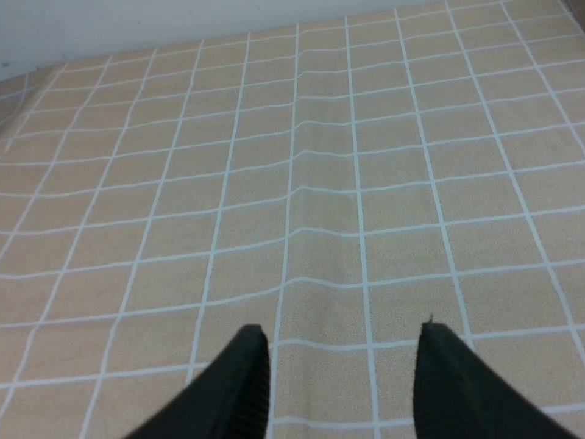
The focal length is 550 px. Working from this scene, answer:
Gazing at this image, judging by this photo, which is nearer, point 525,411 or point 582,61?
point 525,411

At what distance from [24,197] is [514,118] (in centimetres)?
35.8

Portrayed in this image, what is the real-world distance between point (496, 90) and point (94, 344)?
323 mm

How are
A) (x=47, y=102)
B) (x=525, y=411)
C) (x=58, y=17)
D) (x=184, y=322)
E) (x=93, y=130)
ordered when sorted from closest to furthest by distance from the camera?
(x=525, y=411) → (x=184, y=322) → (x=93, y=130) → (x=47, y=102) → (x=58, y=17)

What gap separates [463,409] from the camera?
81mm

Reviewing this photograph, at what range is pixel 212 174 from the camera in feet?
1.312

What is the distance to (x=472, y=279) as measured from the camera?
28.5cm

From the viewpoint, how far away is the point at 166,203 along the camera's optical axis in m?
0.385

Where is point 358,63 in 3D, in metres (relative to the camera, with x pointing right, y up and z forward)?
(0.057, 0.134, 0.473)

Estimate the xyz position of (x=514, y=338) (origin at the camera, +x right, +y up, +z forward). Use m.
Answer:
(0.106, -0.057, 0.256)

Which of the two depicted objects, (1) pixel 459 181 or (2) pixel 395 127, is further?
(2) pixel 395 127

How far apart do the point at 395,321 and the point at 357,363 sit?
0.030m

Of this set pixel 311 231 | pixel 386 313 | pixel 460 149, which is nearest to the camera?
pixel 386 313

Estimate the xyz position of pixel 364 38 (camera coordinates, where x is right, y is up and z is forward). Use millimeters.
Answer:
(66, 166, 503)

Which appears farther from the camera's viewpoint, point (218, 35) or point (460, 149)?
point (218, 35)

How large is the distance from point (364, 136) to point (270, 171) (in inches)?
2.85

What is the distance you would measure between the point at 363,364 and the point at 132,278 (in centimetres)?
15.4

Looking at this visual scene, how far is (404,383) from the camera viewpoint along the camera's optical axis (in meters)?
0.252

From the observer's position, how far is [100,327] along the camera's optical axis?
315mm

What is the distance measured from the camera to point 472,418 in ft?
0.254

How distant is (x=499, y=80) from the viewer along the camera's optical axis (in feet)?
1.355

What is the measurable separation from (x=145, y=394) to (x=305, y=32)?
0.381 metres

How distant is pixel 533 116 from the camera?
1.226 feet
